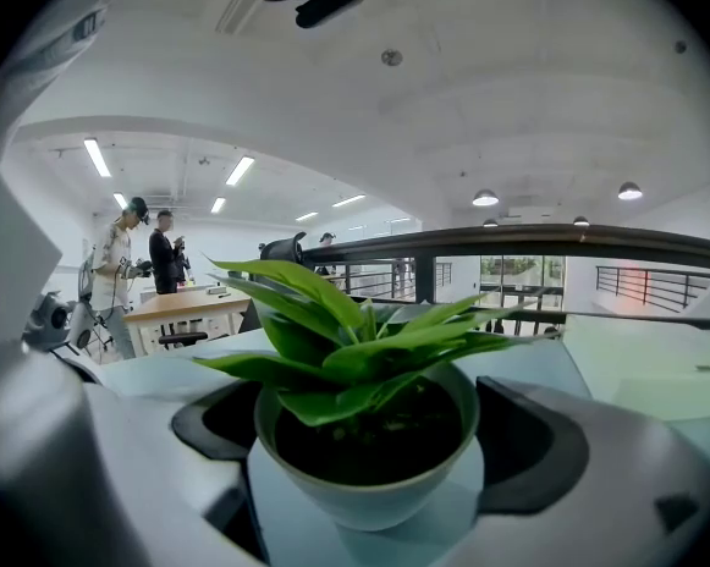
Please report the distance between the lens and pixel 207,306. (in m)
0.928
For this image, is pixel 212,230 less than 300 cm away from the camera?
no
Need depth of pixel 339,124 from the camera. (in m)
2.089
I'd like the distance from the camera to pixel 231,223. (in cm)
584.7
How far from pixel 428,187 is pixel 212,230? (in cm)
703.7
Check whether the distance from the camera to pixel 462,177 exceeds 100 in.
yes
